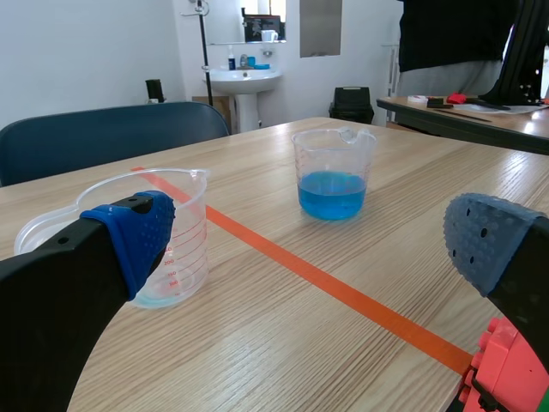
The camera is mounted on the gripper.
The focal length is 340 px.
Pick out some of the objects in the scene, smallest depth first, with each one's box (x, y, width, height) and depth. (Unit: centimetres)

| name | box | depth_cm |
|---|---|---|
| red plastic block | [460, 318, 89, 94] | 16.3 |
| clear plastic measuring cup | [15, 169, 194, 139] | 24.9 |
| clear plastic measuring cup | [293, 128, 84, 92] | 34.5 |
| dark blue chair | [0, 102, 230, 83] | 58.5 |
| black monitor | [480, 0, 69, 106] | 99.2 |
| white tape roll | [407, 95, 21, 9] | 106.0 |
| white sink | [210, 69, 71, 26] | 228.9 |
| soap bottle | [228, 45, 8, 25] | 249.3 |
| black plastic bin | [329, 87, 45, 37] | 252.4 |
| metal faucet | [237, 54, 16, 16] | 253.6 |
| wall mirror | [205, 0, 82, 45] | 258.8 |

